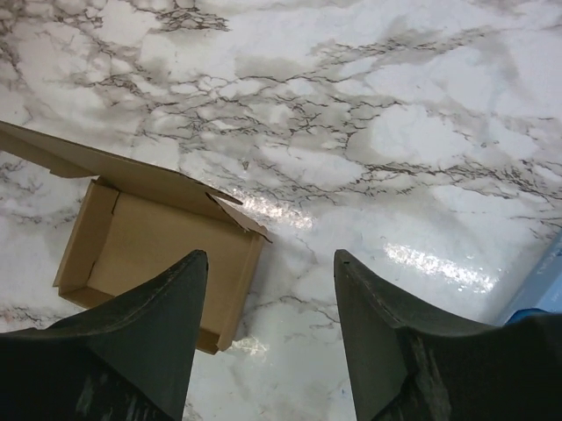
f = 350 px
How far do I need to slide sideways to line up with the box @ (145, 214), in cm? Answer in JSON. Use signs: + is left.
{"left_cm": 10.0}

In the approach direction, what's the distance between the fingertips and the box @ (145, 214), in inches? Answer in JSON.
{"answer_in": 3.6}

